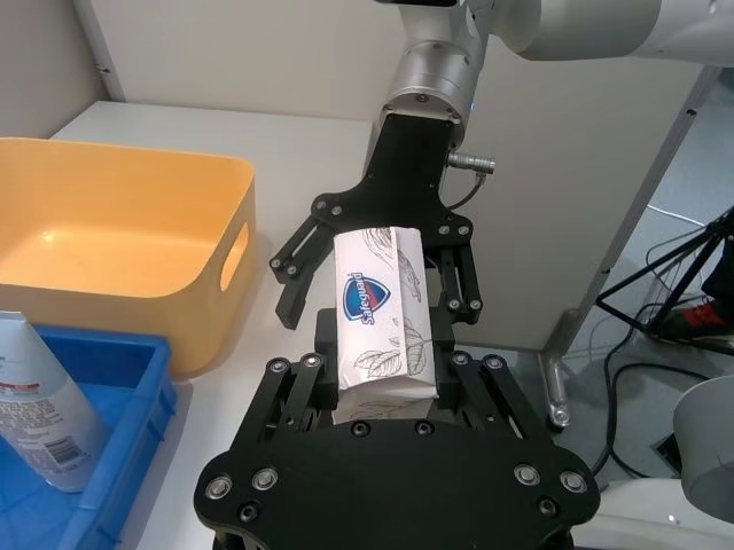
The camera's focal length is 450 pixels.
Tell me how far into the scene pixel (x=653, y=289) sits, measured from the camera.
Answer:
163.1 cm
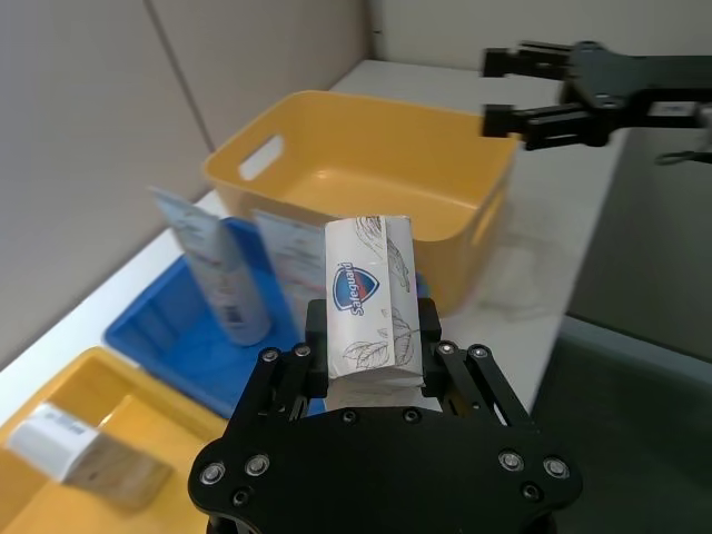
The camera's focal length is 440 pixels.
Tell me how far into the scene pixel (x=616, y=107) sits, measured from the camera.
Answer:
24.1 cm
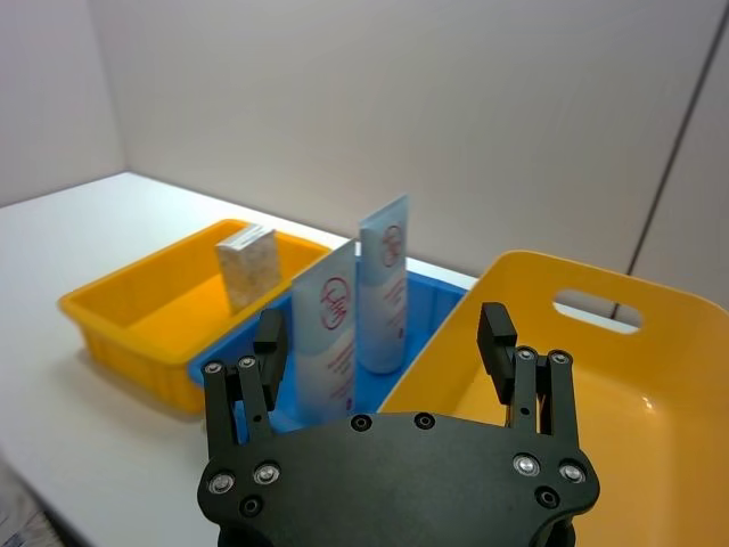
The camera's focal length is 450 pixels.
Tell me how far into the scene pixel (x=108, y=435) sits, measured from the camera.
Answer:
39.2 cm
